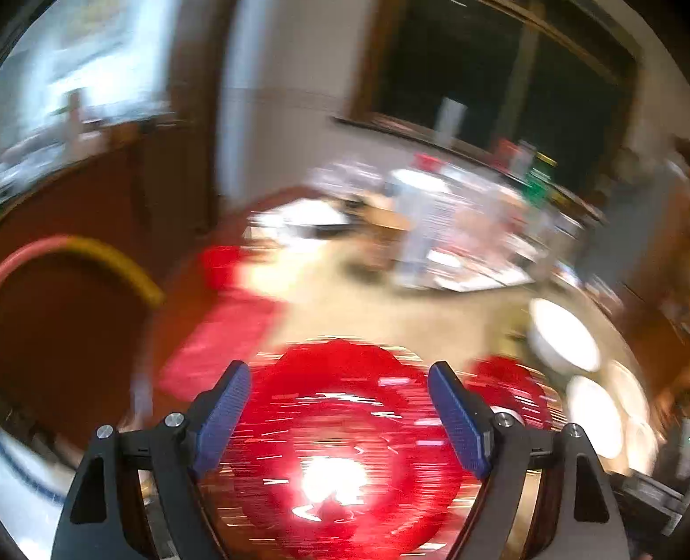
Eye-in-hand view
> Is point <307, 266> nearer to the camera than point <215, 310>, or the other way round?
Point <215, 310> is in front.
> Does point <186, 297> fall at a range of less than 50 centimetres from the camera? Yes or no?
yes
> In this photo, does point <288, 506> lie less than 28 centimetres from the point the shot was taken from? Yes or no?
yes
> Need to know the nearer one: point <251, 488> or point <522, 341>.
Going with point <251, 488>.
